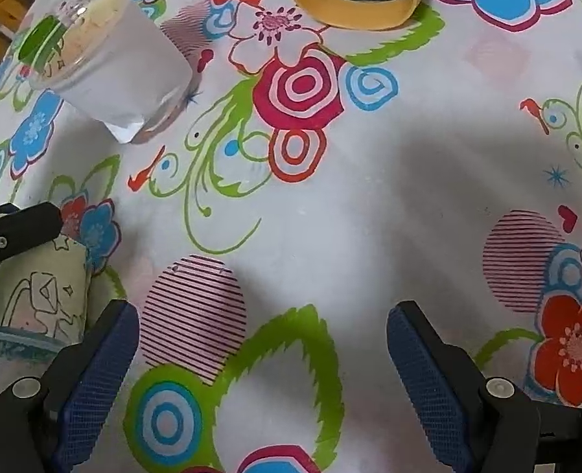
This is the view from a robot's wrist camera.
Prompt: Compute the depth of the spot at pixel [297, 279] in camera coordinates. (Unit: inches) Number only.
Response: 6.2

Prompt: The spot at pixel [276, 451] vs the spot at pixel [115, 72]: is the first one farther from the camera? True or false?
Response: false

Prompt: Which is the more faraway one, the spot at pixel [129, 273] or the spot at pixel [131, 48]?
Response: spot at pixel [129, 273]

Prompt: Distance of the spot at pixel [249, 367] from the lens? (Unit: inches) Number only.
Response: 6.1

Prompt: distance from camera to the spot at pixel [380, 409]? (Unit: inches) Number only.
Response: 5.2

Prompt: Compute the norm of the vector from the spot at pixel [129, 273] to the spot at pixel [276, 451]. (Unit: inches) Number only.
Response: 4.5

